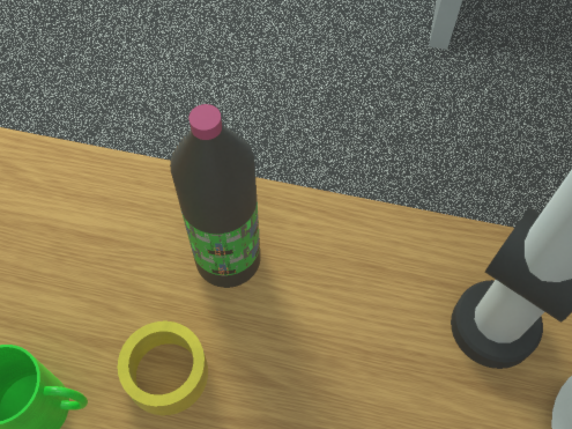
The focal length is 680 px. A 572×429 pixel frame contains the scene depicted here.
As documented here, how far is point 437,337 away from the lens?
860 mm

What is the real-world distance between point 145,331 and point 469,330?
15.43 inches

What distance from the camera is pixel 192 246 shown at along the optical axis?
82.8 centimetres

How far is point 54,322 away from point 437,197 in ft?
3.51

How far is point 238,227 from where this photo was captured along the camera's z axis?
2.478 ft

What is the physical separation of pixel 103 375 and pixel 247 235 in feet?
0.83

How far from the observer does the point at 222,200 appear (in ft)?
2.27

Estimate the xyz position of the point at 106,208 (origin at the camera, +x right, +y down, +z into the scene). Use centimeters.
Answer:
(-25.0, -0.8, 94.6)

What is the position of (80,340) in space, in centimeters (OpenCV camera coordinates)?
(-26.0, 15.9, 85.5)

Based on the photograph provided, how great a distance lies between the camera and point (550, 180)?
5.597ft

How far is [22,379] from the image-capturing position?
826 mm

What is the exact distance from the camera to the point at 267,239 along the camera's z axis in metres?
0.92

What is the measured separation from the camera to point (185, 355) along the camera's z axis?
0.85 m
